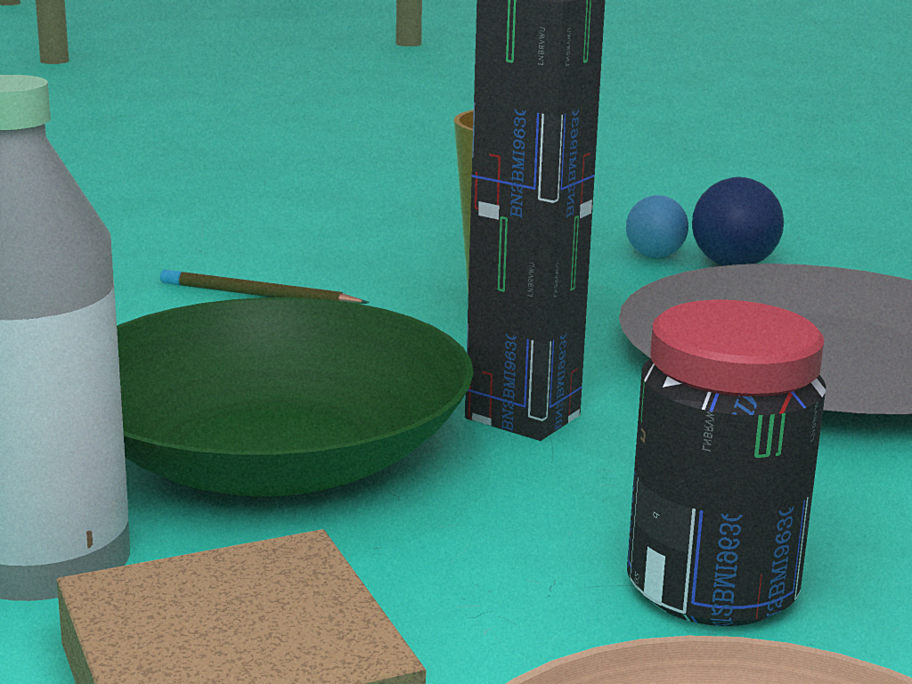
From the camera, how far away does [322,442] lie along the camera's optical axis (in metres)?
0.682

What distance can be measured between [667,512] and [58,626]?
224 mm

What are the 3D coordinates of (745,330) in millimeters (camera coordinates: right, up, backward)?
(104, 4, -535)

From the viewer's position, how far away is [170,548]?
0.597m

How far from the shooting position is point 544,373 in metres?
0.685

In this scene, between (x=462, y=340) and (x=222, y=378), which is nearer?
(x=222, y=378)

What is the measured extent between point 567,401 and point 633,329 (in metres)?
0.096

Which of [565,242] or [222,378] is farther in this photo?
[222,378]

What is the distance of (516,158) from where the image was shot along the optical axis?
659 mm

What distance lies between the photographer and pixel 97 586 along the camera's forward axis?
51.5cm

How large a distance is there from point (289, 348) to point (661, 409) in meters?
0.261

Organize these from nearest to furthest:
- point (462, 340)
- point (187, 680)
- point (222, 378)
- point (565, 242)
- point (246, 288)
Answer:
point (187, 680)
point (565, 242)
point (222, 378)
point (462, 340)
point (246, 288)

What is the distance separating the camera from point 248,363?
2.407ft

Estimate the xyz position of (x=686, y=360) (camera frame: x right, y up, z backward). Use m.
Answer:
(0.080, -0.006, -0.520)

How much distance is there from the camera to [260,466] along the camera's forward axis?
58.6cm

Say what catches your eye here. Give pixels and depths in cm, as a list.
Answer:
- pen [252,287]: 87.1 cm
- bowl [282,392]: 72.7 cm

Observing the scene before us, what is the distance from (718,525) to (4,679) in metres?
0.253

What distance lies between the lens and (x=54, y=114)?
50.78 inches
